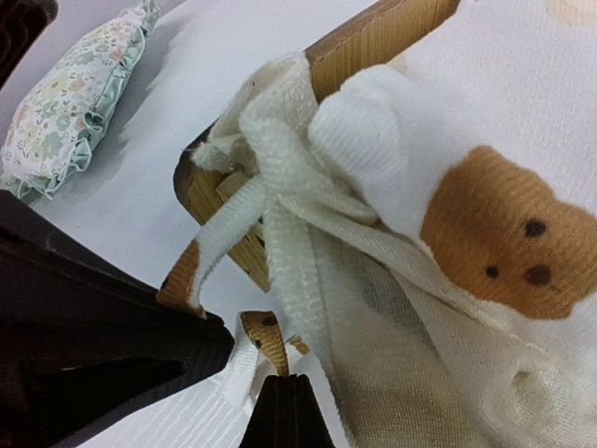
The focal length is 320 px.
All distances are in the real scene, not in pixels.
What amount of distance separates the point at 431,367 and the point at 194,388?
148mm

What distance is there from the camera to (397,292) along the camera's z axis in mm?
68

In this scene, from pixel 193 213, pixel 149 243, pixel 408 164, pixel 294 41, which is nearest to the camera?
pixel 408 164

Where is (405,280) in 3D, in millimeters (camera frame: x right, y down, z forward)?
(25, 12, 66)

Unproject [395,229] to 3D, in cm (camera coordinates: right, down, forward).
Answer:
(2.2, 0.1, 6.6)

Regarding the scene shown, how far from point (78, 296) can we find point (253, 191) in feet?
0.16

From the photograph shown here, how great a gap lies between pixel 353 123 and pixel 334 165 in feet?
0.04

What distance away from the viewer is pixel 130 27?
10.48 inches

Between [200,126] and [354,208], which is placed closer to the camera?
[354,208]

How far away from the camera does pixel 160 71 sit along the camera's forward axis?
0.30m

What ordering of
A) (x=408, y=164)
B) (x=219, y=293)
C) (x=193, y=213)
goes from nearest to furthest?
(x=408, y=164) < (x=193, y=213) < (x=219, y=293)

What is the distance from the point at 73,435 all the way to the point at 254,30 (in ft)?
1.22

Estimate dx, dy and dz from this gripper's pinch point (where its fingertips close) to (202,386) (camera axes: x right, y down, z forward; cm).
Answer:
(-5.0, 4.0, 6.8)

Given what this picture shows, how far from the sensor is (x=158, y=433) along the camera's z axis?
0.15 m

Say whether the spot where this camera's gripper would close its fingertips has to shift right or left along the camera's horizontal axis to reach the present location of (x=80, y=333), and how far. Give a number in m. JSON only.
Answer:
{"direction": "left", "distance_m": 0.039}

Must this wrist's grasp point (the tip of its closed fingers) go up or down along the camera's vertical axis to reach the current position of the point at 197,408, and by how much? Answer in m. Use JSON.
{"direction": "down", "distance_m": 0.051}

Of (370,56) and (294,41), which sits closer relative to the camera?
(370,56)

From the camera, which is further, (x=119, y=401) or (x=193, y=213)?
(x=193, y=213)

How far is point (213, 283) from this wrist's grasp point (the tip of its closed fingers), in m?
0.11

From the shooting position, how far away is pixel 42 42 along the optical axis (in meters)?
0.29

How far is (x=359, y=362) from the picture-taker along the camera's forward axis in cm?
6.5

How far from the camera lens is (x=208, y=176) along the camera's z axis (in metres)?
0.09

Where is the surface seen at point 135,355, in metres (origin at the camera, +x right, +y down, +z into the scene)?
(-0.036, 0.030, 0.063)

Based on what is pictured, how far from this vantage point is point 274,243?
7.2cm

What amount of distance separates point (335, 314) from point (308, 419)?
2.8 cm

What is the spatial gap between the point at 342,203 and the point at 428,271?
2.4 cm

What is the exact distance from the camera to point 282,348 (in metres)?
0.10
